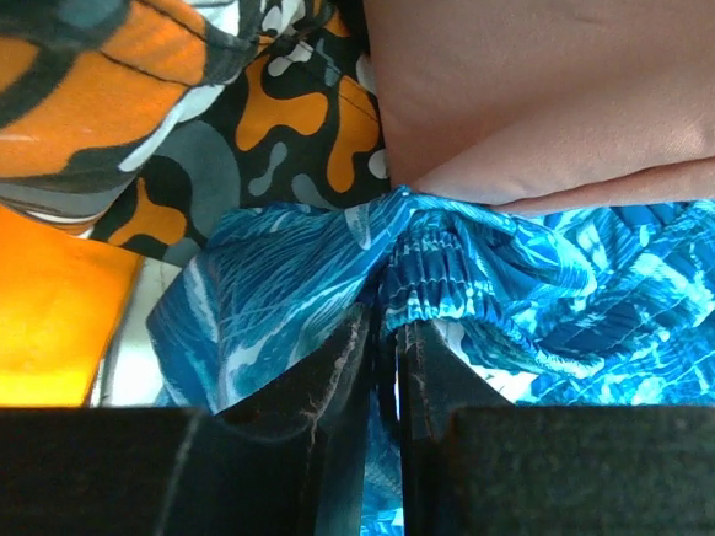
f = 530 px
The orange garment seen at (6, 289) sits 141 mm from the gripper's fingertips.
